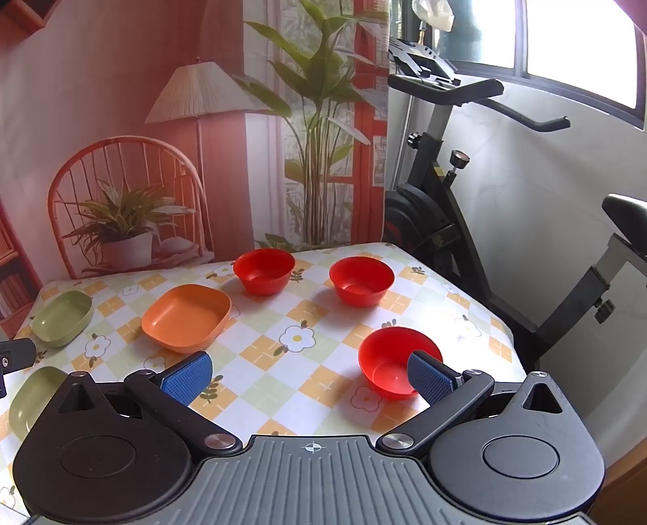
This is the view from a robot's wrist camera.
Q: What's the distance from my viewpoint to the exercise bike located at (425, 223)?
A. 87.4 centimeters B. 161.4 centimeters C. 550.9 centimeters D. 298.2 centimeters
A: A
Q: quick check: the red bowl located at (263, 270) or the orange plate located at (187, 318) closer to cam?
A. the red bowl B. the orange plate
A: B
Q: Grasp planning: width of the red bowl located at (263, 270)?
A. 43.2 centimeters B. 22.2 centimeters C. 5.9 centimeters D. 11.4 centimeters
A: D
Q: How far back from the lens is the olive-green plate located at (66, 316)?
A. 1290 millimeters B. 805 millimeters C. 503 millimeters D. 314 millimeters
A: C
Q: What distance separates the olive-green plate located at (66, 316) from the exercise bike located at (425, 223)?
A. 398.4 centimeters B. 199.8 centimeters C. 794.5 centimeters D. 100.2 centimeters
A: D
